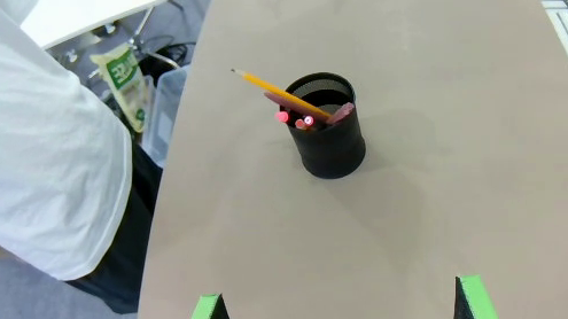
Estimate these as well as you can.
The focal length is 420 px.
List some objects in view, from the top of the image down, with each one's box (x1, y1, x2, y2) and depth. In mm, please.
1. green and white bag: [91, 44, 148, 133]; 1620 mm
2. clear plastic bin: [141, 65, 189, 168]; 1704 mm
3. black mesh pencil cup: [287, 72, 366, 179]; 458 mm

